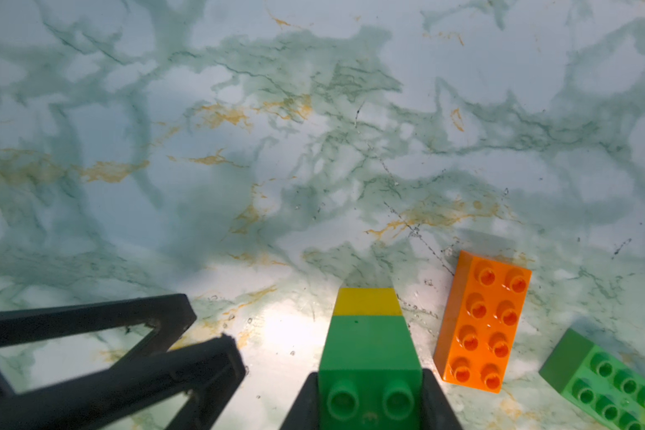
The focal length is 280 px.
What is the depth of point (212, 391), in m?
0.084
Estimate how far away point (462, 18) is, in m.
0.150
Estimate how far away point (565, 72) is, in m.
0.154
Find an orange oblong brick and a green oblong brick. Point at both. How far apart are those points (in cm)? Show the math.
Orange oblong brick: at (483, 322), depth ≈ 14.6 cm
Green oblong brick: at (613, 396), depth ≈ 15.1 cm
Offset in the image plane ≈ 8.2 cm
Depth offset = 15.1 - 14.6 = 0.5 cm
Distance = √(offset in the image plane² + depth offset²) = √(8.2² + 0.5²) = 8.2 cm
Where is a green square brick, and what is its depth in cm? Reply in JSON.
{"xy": [368, 364], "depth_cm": 8.7}
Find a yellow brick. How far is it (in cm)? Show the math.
Location: (366, 301)
Edges: (335, 302), (398, 301)
Size in pixels = √((398 - 335)² + (302 - 301)²) = 63 px
Real size ≈ 3.1 cm
Distance = focal length · real size / size in pixels = 280 · 3.1 / 63 = 13.8 cm
